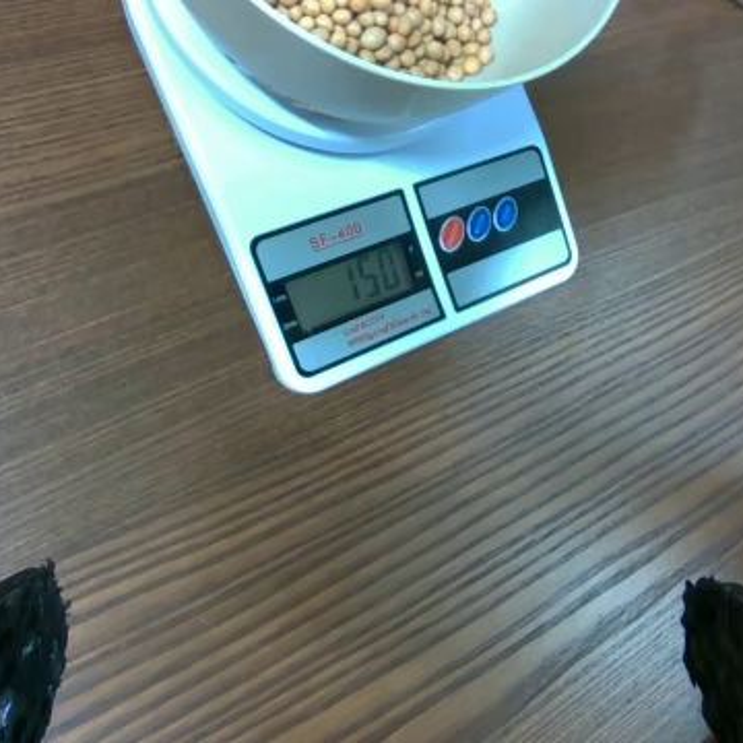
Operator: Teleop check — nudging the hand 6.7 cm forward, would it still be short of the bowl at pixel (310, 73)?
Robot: Yes.
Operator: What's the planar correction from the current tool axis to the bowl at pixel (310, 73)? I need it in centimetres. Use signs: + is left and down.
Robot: +2.3, -6.5
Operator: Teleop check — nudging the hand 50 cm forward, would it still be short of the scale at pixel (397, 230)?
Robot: No.
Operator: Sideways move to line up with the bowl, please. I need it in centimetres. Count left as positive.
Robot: +2.3
